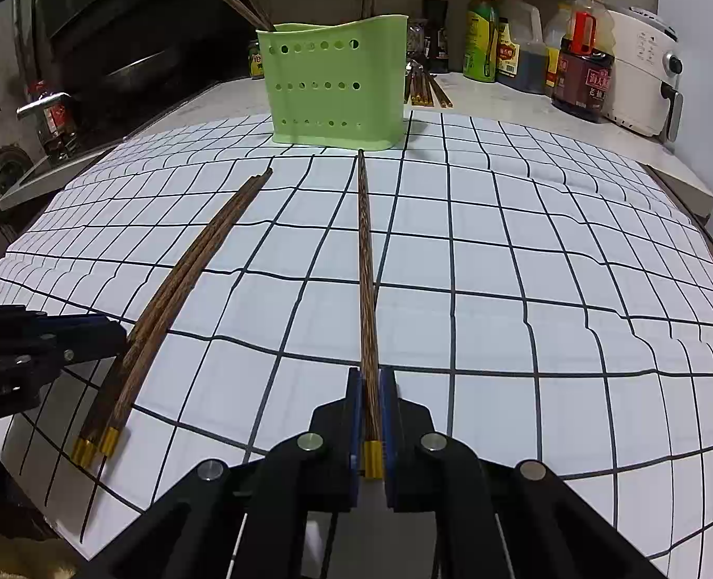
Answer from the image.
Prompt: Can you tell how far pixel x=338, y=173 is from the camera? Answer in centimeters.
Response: I'd estimate 25.9 centimeters.

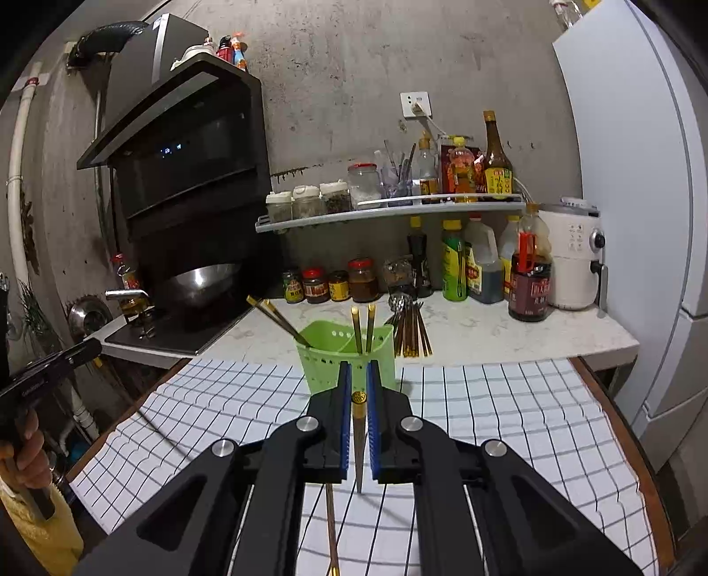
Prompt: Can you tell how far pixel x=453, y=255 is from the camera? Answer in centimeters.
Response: I'd estimate 74.2 centimeters.

